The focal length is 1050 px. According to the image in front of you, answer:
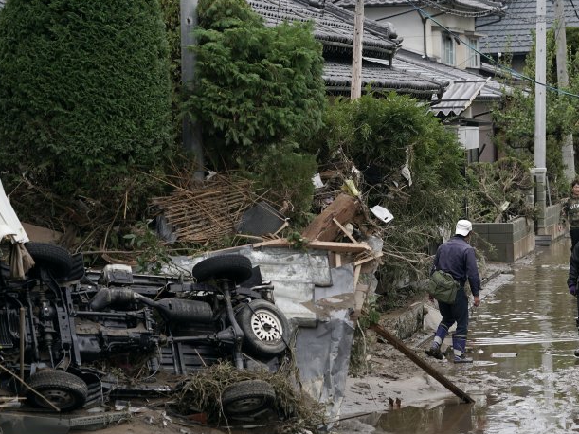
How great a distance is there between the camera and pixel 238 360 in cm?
913

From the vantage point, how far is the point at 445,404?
11.3 metres

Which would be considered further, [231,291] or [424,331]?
[424,331]

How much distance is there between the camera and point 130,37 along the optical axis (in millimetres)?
10622

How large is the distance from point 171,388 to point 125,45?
3.69 m

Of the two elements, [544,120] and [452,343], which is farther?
[544,120]

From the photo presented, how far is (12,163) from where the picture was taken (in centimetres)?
1068

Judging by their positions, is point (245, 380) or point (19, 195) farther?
point (19, 195)

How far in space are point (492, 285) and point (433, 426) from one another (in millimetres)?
10146

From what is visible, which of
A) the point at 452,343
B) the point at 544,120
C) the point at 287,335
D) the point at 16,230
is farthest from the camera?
the point at 544,120

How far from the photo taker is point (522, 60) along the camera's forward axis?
4712 centimetres

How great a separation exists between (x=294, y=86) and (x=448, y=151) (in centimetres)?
464

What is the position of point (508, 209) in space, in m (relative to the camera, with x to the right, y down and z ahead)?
(5.46, -0.18, 26.17)

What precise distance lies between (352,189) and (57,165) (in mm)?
3390

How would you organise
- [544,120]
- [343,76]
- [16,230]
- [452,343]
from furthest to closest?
[544,120] → [343,76] → [452,343] → [16,230]

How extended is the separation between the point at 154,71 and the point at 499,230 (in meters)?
14.5

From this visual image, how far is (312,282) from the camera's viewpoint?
422 inches

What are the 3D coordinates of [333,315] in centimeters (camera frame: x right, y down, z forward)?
(42, 95, 1017)

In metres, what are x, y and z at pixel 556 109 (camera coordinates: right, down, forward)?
(8.10, -3.26, 31.77)

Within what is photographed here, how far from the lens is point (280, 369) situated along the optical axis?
949 cm

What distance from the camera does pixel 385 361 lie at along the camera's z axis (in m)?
13.0

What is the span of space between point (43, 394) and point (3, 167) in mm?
3623

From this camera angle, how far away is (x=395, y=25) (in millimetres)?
36022
